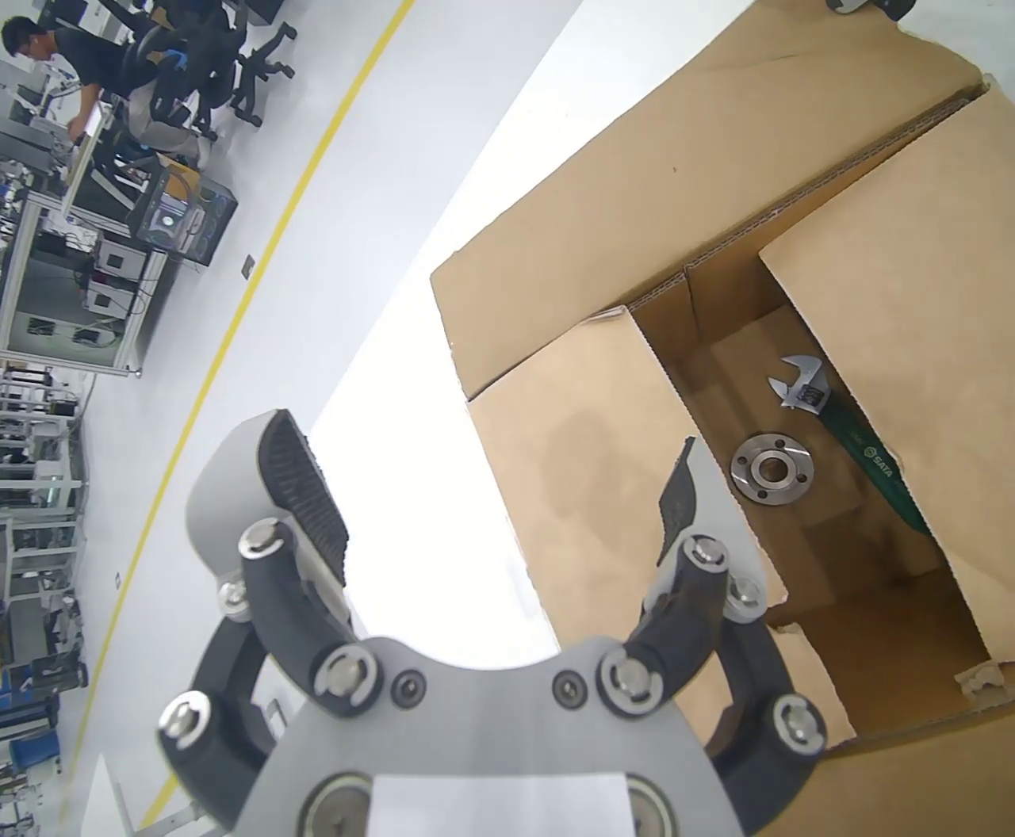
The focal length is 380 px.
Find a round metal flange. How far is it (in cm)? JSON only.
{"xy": [770, 469], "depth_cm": 28.8}
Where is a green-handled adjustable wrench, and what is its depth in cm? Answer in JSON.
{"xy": [812, 393], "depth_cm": 27.1}
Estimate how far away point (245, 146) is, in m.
2.279
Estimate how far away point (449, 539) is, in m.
0.463
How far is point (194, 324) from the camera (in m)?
2.390
